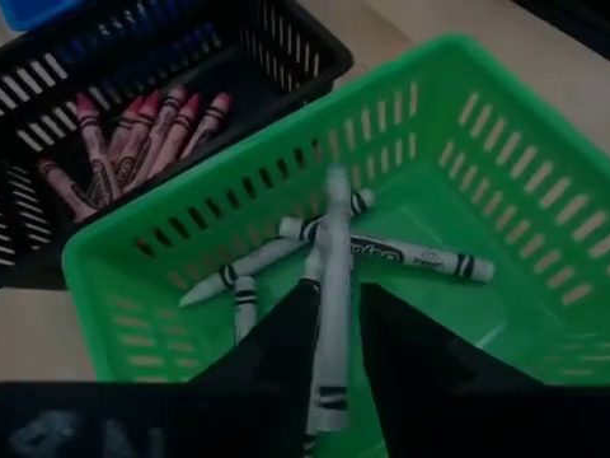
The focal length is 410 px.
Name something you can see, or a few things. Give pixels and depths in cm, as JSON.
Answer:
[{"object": "black tray", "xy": [8, 178], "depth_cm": 18.7}, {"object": "green tray", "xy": [554, 242], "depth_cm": 14.1}]

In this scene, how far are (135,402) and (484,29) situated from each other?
0.802ft

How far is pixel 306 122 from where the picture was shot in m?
0.138

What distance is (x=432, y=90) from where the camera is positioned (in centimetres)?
15.3

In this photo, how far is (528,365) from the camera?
0.141 metres

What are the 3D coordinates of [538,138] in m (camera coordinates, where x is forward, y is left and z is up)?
(0.131, -0.074, 0.029)

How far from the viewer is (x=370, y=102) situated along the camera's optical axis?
14.5 cm

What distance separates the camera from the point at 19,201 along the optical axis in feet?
0.601

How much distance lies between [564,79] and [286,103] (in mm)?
143

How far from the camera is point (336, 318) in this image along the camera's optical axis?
13.0cm

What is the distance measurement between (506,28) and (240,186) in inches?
6.79

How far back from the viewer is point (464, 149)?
0.160 meters

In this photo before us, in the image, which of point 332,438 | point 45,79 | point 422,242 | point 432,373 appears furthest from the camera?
point 45,79

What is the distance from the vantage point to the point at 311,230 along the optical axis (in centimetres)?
16.5

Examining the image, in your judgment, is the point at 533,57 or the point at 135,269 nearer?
the point at 135,269

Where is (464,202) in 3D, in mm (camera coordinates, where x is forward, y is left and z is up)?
(172, -66, 11)

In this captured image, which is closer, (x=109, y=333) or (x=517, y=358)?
(x=109, y=333)

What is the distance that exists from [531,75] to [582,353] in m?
0.139
